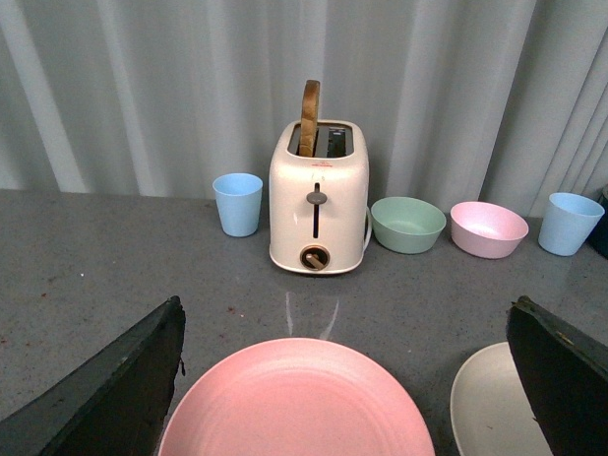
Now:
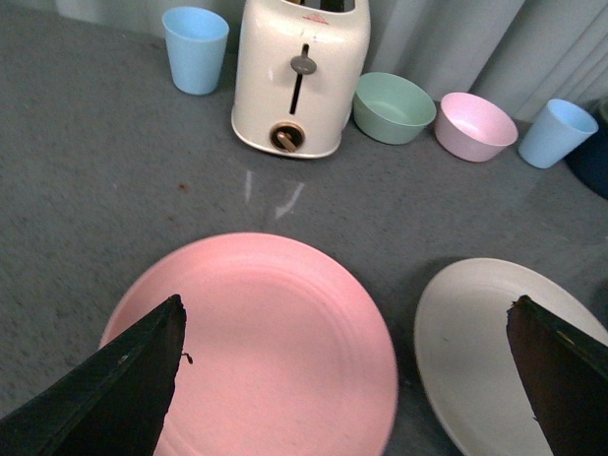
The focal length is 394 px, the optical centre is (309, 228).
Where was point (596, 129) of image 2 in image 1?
[603, 211]
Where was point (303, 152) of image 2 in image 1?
[330, 268]
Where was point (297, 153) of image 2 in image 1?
[325, 270]
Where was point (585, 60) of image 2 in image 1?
[575, 157]
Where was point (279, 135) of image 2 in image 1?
[308, 256]
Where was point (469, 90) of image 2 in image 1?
[478, 198]
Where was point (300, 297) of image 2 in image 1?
[338, 395]
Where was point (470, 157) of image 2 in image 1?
[490, 254]
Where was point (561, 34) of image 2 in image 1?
[543, 142]
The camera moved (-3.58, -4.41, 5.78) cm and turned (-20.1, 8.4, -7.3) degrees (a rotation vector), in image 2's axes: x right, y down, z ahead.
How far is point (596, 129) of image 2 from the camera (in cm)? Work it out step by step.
Same point in image 1: (603, 211)
Lens distortion: small
Corrected for the turn = (603, 211) rotated by (20.1, -8.4, 7.3) degrees = (544, 107)
Shift in x = 544 - 596 = -52 px
Pixels from centre = 544 - 309 = 235 px
Depth = (focal length * move right - pixels from centre * move ahead) / shift = (394 * (-3.58) - 235 * 5.78) / (-52) = (-1410.52 - 1358.3) / (-52) = -2768.82 / (-52) = 53.2 cm
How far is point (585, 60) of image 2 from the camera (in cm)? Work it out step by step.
Same point in image 1: (575, 157)
Lens distortion: small
Corrected for the turn = (575, 157) rotated by (20.1, -8.4, 7.3) degrees = (538, 46)
Shift in x = 538 - 585 = -47 px
Pixels from centre = 538 - 309 = 229 px
Depth = (focal length * move right - pixels from centre * move ahead) / shift = (394 * (-3.58) - 229 * 5.78) / (-47) = (-1410.52 - 1323.62) / (-47) = -2734.14 / (-47) = 58.2 cm
